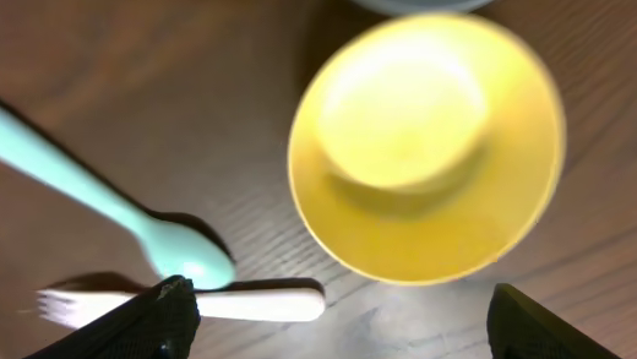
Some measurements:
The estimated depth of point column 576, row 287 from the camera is 245 mm.
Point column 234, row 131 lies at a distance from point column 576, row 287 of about 229 mm.
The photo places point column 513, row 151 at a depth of 189 mm.
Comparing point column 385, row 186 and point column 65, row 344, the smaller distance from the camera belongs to point column 65, row 344.
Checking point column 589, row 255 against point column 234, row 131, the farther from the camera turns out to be point column 589, row 255.
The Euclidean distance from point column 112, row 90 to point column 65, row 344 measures 158 mm.
